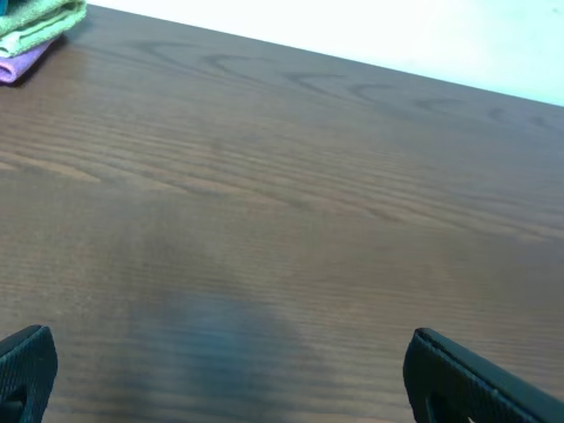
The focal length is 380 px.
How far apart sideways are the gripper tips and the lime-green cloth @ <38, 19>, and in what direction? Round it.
Left by 19 centimeters

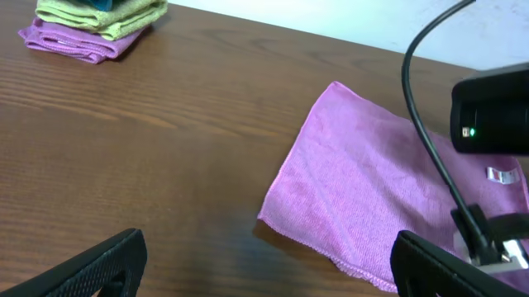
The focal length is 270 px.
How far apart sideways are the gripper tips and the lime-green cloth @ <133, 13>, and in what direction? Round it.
Left by 19 centimeters

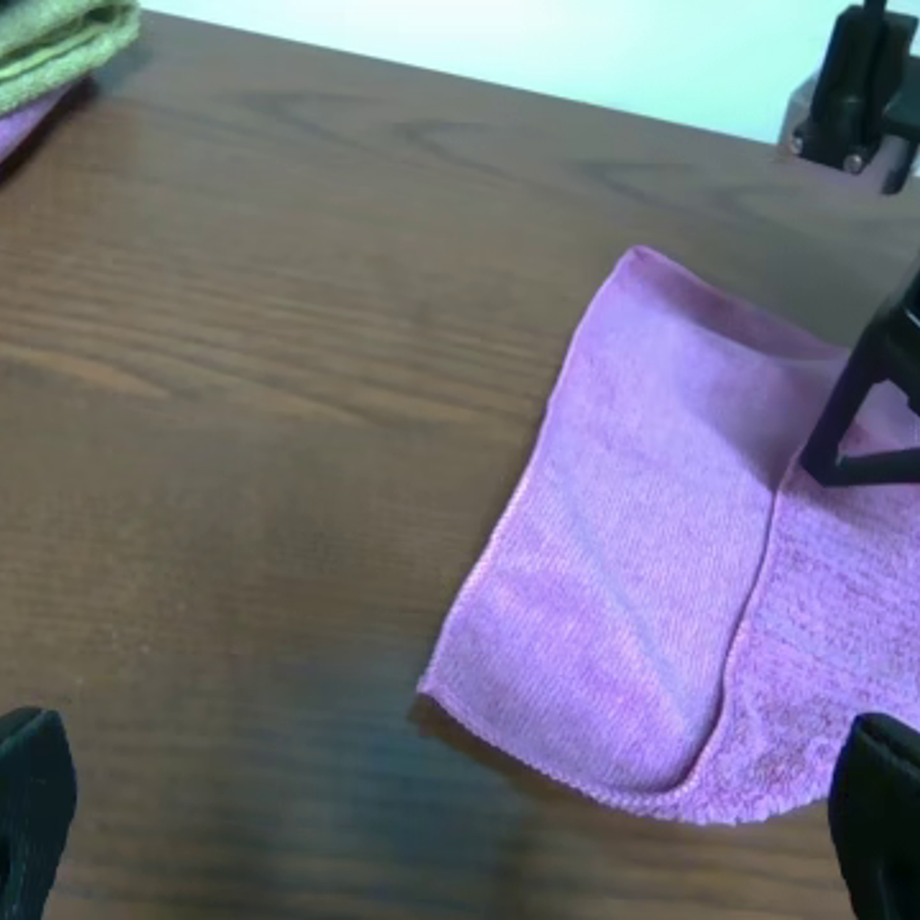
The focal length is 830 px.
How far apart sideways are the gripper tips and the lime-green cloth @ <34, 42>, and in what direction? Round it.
Left by 19 centimeters

